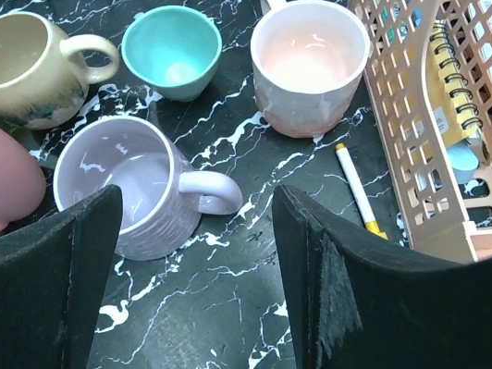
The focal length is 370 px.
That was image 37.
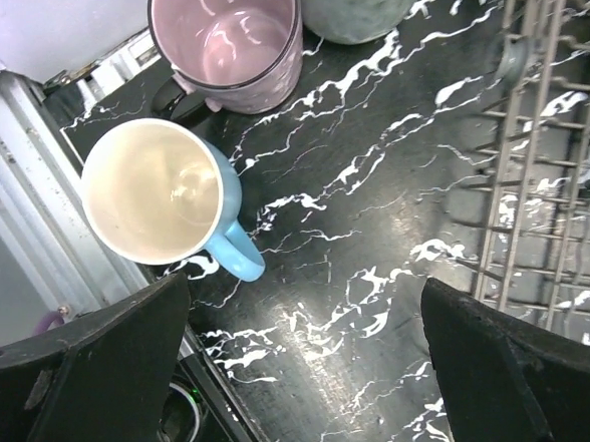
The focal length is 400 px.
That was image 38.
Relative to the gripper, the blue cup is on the left.
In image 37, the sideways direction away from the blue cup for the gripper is right.
